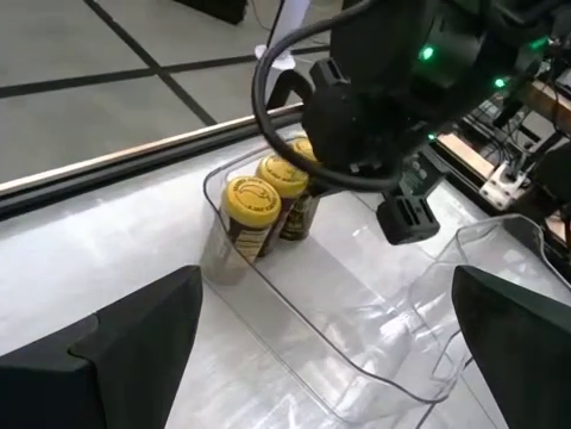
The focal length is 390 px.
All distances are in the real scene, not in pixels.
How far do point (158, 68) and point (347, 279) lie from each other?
2028 millimetres

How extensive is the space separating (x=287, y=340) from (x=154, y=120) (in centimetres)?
166.1

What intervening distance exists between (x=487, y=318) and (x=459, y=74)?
7.25 inches

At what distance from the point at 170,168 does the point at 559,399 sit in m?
0.450

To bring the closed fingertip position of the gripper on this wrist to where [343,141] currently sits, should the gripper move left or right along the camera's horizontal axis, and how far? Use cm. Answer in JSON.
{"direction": "right", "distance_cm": 2.7}

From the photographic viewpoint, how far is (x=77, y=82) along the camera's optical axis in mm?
1807

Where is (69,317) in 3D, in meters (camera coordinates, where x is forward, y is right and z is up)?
(0.319, -0.177, -0.085)

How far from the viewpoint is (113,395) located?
0.208 ft

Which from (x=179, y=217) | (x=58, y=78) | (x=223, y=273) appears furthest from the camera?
(x=58, y=78)

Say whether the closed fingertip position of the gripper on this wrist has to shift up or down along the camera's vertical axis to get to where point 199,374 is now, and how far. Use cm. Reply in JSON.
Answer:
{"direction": "down", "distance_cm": 11.4}

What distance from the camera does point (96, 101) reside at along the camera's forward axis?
1.764m

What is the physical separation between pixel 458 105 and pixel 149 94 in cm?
192.5

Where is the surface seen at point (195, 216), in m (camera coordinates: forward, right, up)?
(0.433, -0.100, -0.002)

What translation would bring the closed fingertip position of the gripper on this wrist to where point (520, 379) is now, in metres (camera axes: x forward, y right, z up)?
(-0.031, 0.036, -0.014)

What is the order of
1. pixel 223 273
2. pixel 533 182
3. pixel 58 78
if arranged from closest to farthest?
pixel 223 273 < pixel 533 182 < pixel 58 78

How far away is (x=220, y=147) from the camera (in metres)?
0.523

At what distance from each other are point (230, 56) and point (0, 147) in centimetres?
147.2

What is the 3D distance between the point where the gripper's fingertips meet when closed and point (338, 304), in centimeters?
32.2

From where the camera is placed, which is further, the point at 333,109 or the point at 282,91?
the point at 282,91

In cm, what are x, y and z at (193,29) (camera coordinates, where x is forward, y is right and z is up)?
(255.4, -60.5, 121.7)

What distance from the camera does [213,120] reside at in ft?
6.424

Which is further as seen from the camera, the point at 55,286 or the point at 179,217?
the point at 179,217

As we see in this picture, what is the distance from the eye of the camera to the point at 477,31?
8.34 inches

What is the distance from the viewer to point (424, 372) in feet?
1.299

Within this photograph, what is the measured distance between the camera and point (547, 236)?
2.053ft

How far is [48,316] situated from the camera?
1.031 feet

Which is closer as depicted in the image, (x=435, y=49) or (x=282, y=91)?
(x=435, y=49)
